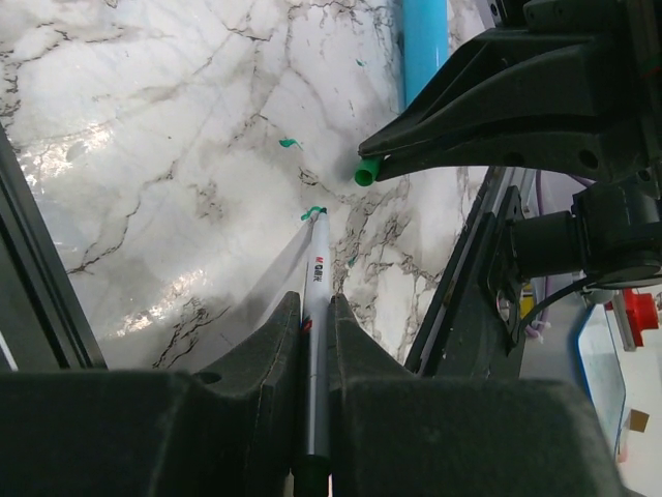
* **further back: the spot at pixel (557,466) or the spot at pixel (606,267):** The spot at pixel (606,267).
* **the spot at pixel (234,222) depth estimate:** 6.3 inches.
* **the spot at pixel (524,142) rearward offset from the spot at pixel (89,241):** 1.7 inches.
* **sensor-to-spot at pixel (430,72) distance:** 11.2 inches.
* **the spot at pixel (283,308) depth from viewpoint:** 5.2 inches.
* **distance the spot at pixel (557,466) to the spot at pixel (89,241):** 5.0 inches.
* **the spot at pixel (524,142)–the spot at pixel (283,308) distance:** 4.5 inches.
